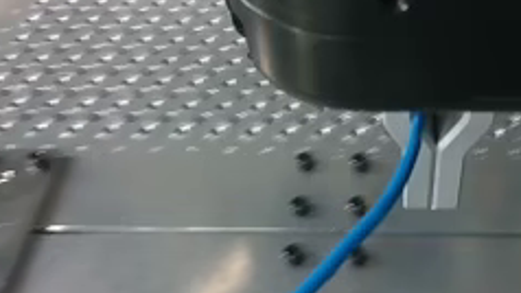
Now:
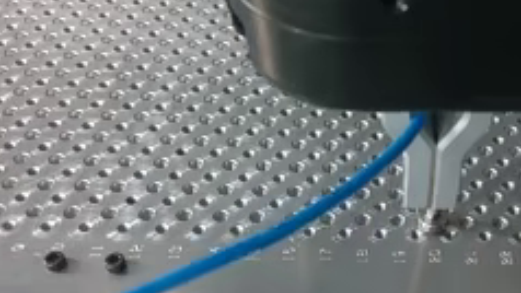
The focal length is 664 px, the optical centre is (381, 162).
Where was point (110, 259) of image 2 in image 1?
[354, 158]
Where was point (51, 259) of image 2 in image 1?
[299, 159]
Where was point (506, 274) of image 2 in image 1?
out of view
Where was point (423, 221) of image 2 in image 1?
out of view
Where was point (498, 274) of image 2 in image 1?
out of view
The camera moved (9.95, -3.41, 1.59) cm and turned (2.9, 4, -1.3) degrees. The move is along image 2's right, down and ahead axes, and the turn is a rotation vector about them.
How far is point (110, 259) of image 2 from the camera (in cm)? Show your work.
Match in image 1: (354, 158)
Lens distortion: small
Corrected for the turn = (354, 158) rotated by (-2.9, -4, 1.3) degrees = (307, 191)
Parallax in x = 307 - 110 = 197 px
Pixels from centre = 307 - 381 = -74 px
Depth = (focal length * move right - pixels from centre * move ahead) / parallax = (664 * 9.95 - (-74) * 1.59) / 197 = (6606.8 - (-117.66)) / 197 = 6724.46 / 197 = 34.1 cm
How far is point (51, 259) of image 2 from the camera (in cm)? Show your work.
Match in image 1: (299, 159)
Lens distortion: small
Corrected for the turn = (299, 159) rotated by (-2.9, -4, 1.3) degrees = (251, 190)
Parallax in x = 251 - 51 = 200 px
Pixels from centre = 251 - 381 = -130 px
Depth = (focal length * move right - pixels from centre * move ahead) / parallax = (664 * 9.95 - (-130) * 1.59) / 200 = (6606.8 - (-206.7)) / 200 = 6813.5 / 200 = 34.1 cm
